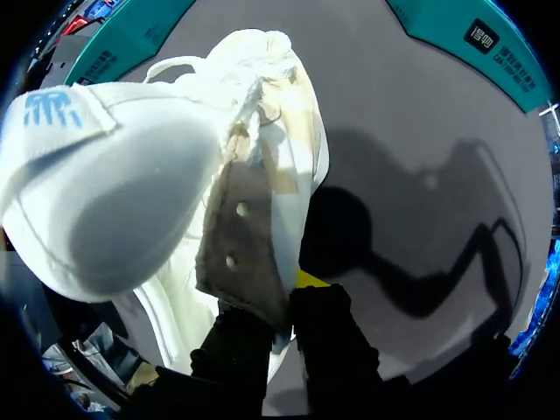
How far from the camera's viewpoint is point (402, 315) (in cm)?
13.0

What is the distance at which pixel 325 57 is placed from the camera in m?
0.148

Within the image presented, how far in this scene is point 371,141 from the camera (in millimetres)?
141

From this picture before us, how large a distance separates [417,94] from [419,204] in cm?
11.6

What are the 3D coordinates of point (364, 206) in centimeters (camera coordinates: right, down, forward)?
(6.6, 0.4, 14.1)

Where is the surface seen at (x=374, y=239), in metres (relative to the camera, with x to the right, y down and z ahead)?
(0.076, 0.031, 0.139)

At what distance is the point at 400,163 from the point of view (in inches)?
5.35

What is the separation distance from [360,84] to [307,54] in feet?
0.217

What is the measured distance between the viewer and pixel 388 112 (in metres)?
0.137

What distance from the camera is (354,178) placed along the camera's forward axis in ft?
0.469

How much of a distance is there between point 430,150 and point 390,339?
19.5 cm

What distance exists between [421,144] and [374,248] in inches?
4.18

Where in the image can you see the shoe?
[176,175]

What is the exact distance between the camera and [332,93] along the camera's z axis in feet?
0.481

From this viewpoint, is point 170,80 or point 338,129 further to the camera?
point 170,80

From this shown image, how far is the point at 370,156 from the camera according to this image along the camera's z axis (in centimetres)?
14.1

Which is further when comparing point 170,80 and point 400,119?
point 170,80
